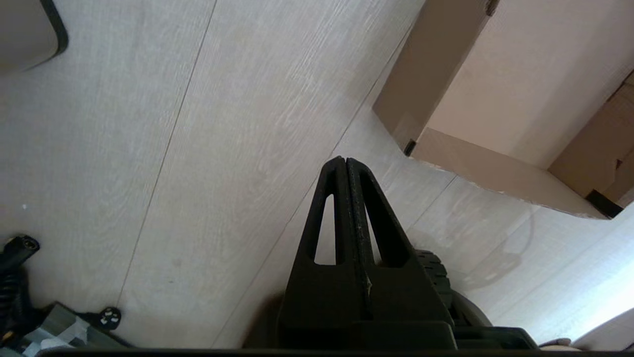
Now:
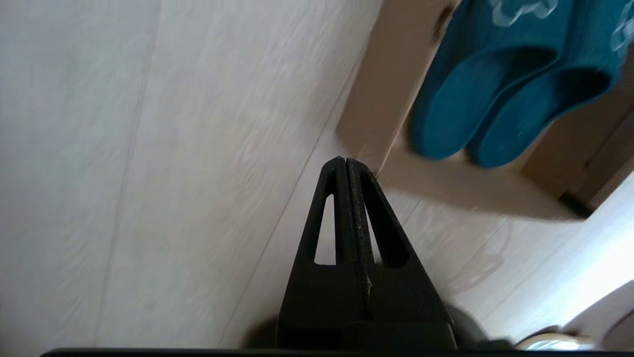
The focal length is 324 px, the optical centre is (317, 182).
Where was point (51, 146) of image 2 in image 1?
[112, 92]
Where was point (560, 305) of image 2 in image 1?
[574, 316]
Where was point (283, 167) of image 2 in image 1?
[320, 136]
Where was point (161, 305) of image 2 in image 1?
[186, 263]
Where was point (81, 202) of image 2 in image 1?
[130, 150]
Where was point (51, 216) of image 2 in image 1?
[101, 161]
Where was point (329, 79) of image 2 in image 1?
[376, 52]
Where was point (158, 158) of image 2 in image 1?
[206, 114]
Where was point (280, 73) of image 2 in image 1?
[330, 42]
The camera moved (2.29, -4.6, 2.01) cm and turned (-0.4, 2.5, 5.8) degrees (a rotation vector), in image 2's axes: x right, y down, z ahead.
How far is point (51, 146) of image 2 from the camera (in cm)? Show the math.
Match in image 1: (112, 92)
Lens distortion: small
Corrected for the turn = (112, 92) rotated by (0.4, -2.5, -5.8) degrees = (83, 109)
Shift in y = 109 - 146 = -37 px
Pixels from centre = 109 - 182 = -73 px
Depth = (focal length · move down - pixels from centre · move ahead) / shift = (324 · (-4.6) - (-73) · 2.01) / (-37) = (-1490.4 - (-146.73)) / (-37) = -1343.67 / (-37) = 36.3 cm
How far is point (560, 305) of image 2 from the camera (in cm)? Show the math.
Match in image 1: (574, 316)
Lens distortion: small
Corrected for the turn = (574, 316) rotated by (0.4, -2.5, -5.8) degrees = (563, 284)
Shift in y = 284 - 305 = -21 px
Pixels from centre = 284 - 182 = 102 px
Depth = (focal length · move down - pixels from centre · move ahead) / shift = (324 · (-4.6) - 102 · 2.01) / (-21) = (-1490.4 - 205.02) / (-21) = -1695.42 / (-21) = 80.7 cm
